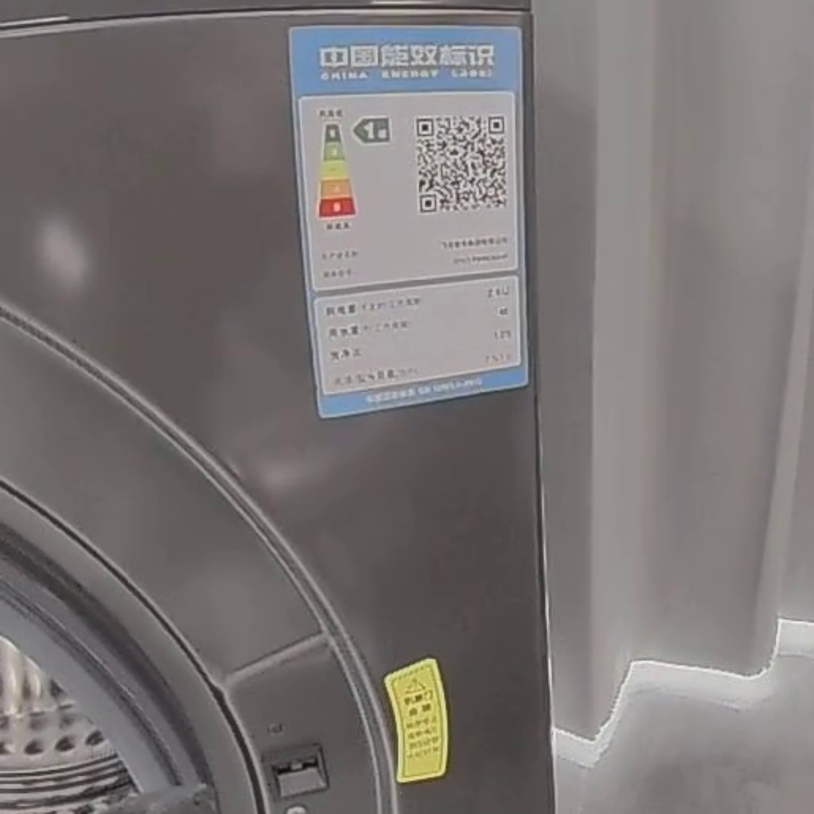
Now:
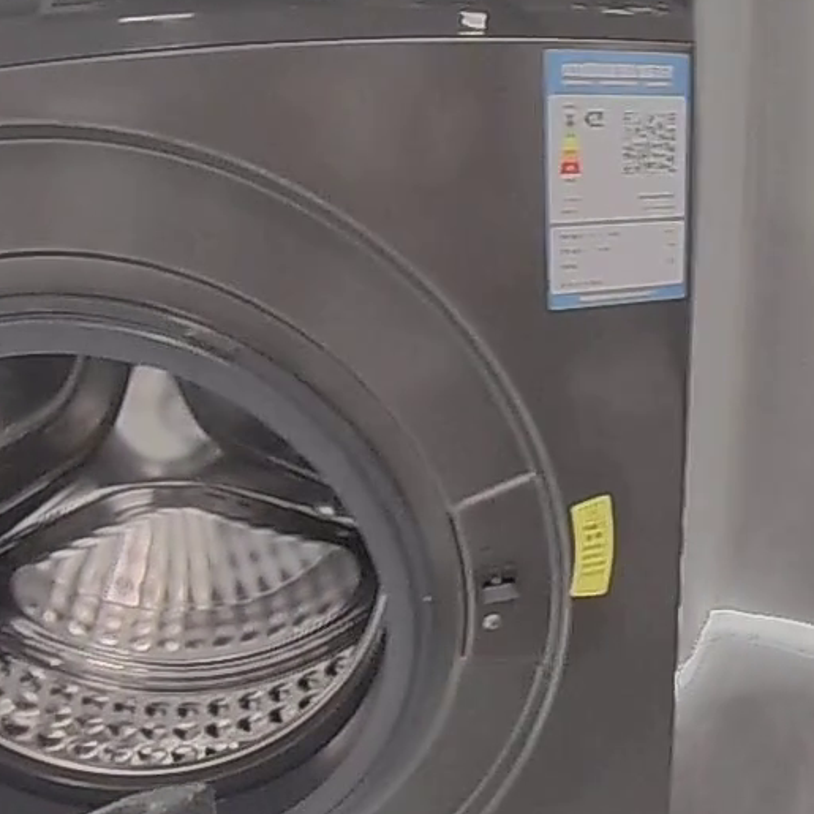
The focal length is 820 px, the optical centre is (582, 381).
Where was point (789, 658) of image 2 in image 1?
[718, 713]
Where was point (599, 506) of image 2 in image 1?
[423, 673]
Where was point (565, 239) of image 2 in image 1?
[335, 314]
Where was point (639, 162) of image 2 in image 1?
[446, 191]
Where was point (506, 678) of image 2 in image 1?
out of view
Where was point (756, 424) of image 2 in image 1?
[674, 460]
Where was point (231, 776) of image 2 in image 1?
out of view
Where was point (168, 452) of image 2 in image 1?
out of view
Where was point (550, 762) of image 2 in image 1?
out of view
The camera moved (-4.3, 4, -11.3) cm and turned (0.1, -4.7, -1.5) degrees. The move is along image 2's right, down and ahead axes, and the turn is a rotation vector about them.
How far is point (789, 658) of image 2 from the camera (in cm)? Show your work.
Same point in image 1: (718, 713)
Lens distortion: too large to triangulate
Estimated depth ≈ 104.4 cm
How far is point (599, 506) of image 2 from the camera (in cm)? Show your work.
Same point in image 1: (423, 673)
Lens distortion: too large to triangulate
Estimated depth ≈ 39.0 cm
